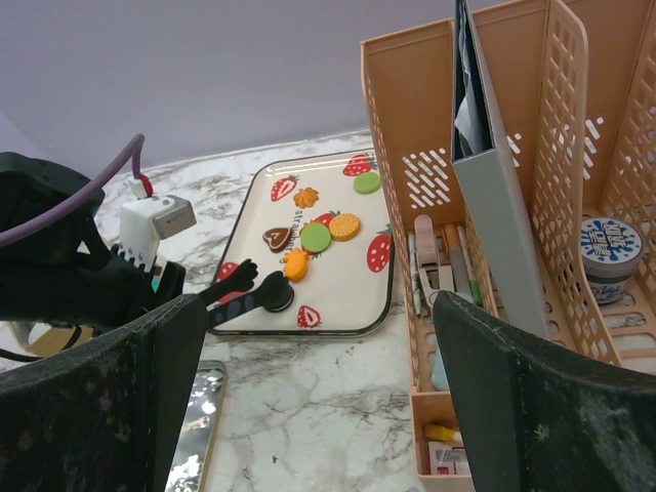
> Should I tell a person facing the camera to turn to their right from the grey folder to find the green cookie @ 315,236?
yes
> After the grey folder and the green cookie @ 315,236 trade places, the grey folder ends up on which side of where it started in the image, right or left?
left
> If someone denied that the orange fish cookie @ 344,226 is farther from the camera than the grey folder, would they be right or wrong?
wrong
